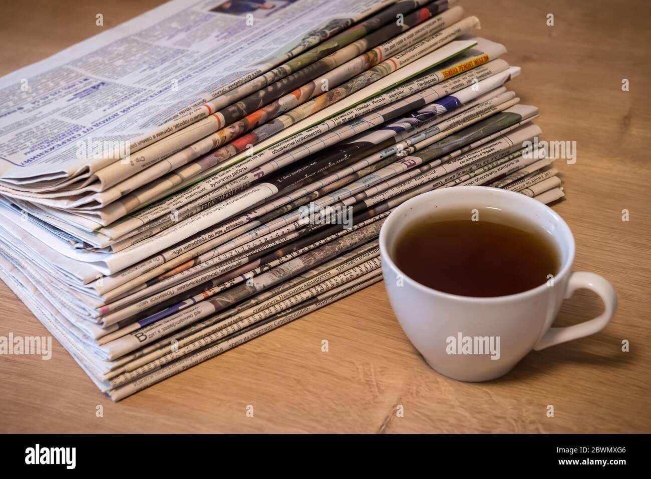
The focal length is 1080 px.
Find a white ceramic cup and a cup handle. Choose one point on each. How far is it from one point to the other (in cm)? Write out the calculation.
White ceramic cup: pixel (485, 317), depth ≈ 49.4 cm
Cup handle: pixel (588, 324), depth ≈ 52.7 cm
Difference across the image ≈ 5.6 cm
Depth difference = 52.7 − 49.4 = 3.3 cm
Total distance = √(difference across the image² + depth difference²) = √(5.6² + 3.3²) = 6.5 cm
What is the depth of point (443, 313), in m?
0.500
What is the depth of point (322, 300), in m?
0.589
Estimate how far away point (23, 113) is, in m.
0.639
